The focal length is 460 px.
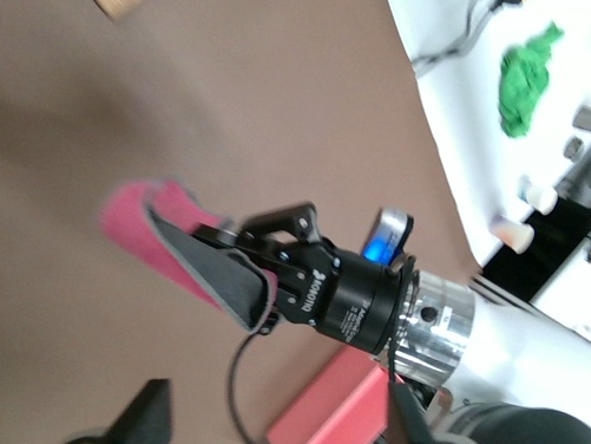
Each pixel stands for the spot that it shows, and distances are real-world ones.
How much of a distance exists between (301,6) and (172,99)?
0.730 ft

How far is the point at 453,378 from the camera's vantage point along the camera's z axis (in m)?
0.350

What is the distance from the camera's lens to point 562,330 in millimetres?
374

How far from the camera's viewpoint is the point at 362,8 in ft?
2.303

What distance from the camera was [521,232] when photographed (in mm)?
1206

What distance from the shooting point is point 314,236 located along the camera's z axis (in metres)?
0.365

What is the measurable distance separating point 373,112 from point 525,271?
1.303 m

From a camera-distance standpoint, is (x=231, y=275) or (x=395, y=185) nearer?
(x=231, y=275)

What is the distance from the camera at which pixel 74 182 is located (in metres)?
0.563

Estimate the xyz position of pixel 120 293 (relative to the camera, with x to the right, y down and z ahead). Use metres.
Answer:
(-0.252, 0.104, 0.663)

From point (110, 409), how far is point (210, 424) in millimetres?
238

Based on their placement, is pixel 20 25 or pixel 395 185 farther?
pixel 395 185

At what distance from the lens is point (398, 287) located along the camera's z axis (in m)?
0.359

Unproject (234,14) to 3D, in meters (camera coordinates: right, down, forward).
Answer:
(-0.077, -0.261, 0.590)

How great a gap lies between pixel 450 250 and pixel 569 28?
1.931 ft

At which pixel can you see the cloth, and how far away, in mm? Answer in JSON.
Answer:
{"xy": [182, 256], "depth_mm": 309}

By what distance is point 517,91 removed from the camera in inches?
39.87

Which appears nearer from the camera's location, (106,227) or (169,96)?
(106,227)
